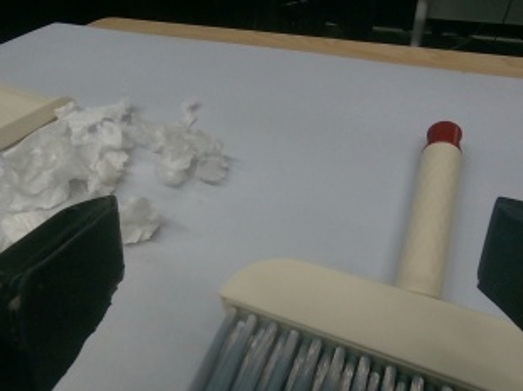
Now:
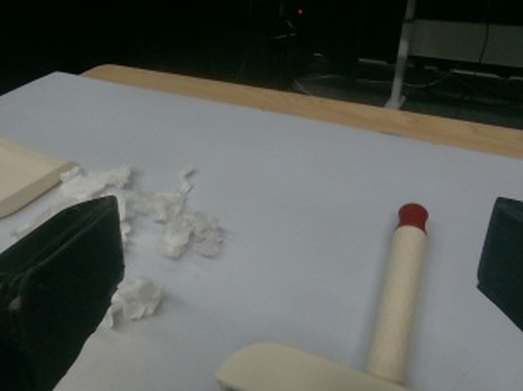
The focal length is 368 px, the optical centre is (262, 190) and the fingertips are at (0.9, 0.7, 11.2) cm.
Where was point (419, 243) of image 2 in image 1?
[453, 158]
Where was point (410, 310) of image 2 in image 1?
[446, 225]
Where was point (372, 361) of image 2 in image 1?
[402, 276]
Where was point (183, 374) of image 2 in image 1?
[183, 299]
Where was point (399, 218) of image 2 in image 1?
[430, 136]
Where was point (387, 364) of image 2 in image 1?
[420, 279]
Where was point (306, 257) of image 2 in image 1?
[322, 180]
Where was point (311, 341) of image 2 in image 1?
[329, 261]
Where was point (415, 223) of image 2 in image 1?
[448, 139]
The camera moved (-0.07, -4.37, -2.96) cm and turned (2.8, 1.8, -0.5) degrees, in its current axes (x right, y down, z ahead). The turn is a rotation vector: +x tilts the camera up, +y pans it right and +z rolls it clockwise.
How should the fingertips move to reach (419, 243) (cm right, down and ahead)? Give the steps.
Match in image 1: (453, 158)
Lens distortion: small
Corrected for the turn = (453, 158) rotated by (-2.8, -1.8, 0.5) degrees = (438, 178)
Disparity in y = 178 - 243 = -65 px
Pixels from centre = 178 - 190 = -12 px
Depth = (focal length × move down - pixels from centre × move ahead) / disparity = (368 × (-4.37) - (-12) × (-2.96)) / (-65) = (-1608.16 - 35.52) / (-65) = -1643.68 / (-65) = 25.3 cm
Right of the camera = (x - centre x) × depth / focal length = (419 - 262) × 25.3 / 368 = 10.8 cm
Down from the camera = (y - centre y) × depth / focal length = (243 - 190) × 25.3 / 368 = 3.6 cm
Offset = (right, down, depth) - fingertips = (10.8, 3.6, 25.3) - (0.9, 0.7, 11.2) = (9.9, 2.9, 14.1) cm
Between the fingers? no
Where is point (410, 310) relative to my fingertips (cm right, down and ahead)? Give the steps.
Match in image 1: (446, 225)
Lens distortion: small
Corrected for the turn = (446, 225) rotated by (-2.8, -1.8, 0.5) degrees = (432, 244)
Disparity in y = 244 - 310 = -66 px
Pixels from centre = 244 - 190 = 54 px
Depth = (focal length × move down - pixels from centre × move ahead) / disparity = (368 × (-4.37) - 54 × (-2.96)) / (-66) = (-1608.16 - (-159.84)) / (-66) = -1448.32 / (-66) = 21.9 cm
Right of the camera = (x - centre x) × depth / focal length = (410 - 262) × 21.9 / 368 = 8.8 cm
Down from the camera = (y - centre y) × depth / focal length = (310 - 190) × 21.9 / 368 = 7.1 cm
Offset = (right, down, depth) - fingertips = (8.8, 7.1, 21.9) - (0.9, 0.7, 11.2) = (7.9, 6.4, 10.7) cm
Between the fingers? no
